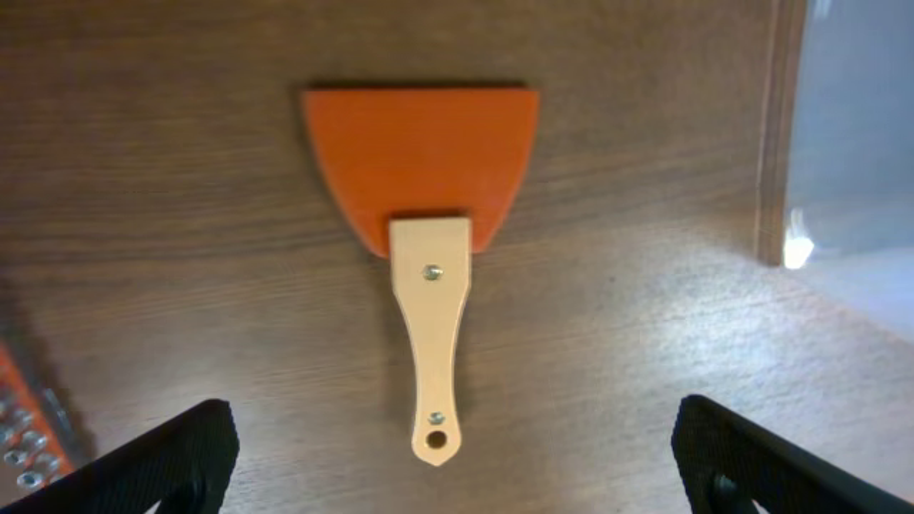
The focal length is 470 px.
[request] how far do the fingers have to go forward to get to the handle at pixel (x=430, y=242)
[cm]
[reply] approx. 11.0cm
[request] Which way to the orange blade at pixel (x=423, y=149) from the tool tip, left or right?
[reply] left
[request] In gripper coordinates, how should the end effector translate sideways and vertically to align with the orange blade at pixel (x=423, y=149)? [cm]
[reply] left by 1.4cm and up by 2.8cm
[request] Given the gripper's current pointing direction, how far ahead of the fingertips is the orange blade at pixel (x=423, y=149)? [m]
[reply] approx. 0.123m
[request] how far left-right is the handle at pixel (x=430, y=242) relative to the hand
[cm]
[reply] left by 1.1cm
